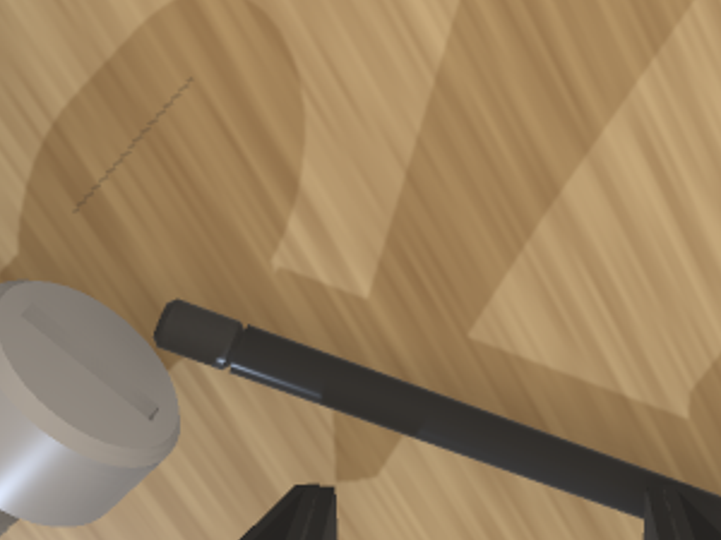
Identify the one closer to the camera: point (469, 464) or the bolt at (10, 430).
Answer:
bolt at (10, 430)
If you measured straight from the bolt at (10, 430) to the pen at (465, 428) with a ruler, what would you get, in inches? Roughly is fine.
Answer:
2
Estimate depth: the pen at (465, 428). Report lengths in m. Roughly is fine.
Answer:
0.15
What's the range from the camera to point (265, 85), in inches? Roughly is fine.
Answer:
6
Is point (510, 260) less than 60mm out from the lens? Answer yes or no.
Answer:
no
